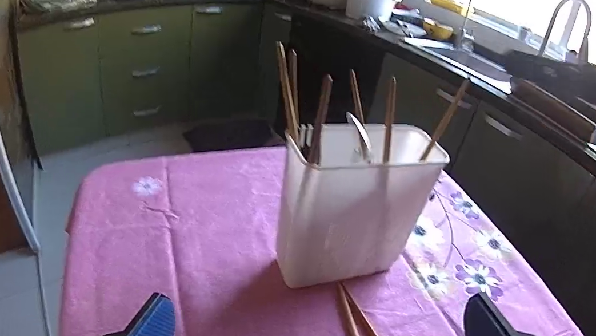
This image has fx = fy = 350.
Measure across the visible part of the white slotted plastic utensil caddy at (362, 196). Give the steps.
Physical span ≈ 16.6 cm
Opposite edges: (354, 278), (370, 123)
Span in the image = √((370 − 354)² + (278 − 123)²) = 156 px
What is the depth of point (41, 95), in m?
1.225
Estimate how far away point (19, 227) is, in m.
0.976
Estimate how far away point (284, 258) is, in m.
0.342
